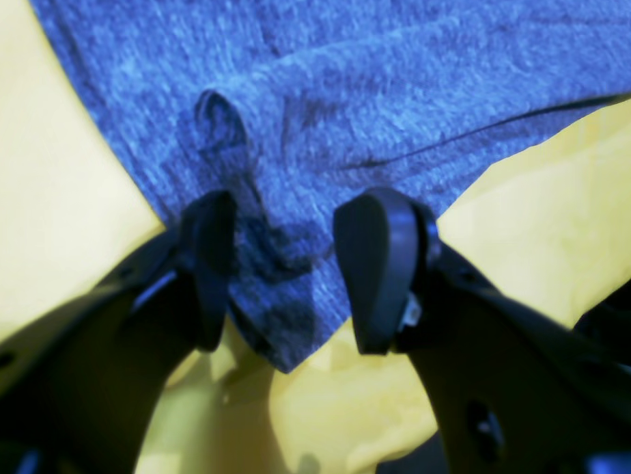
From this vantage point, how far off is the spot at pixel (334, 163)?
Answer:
The spot at pixel (334, 163) sits about 5.7 inches away.
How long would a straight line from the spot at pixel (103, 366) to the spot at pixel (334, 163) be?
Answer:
approx 4.1 inches
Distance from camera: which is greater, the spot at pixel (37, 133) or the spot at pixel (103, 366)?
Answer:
The spot at pixel (37, 133) is farther.
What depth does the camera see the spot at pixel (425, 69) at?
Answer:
Depth: 6.6 inches.
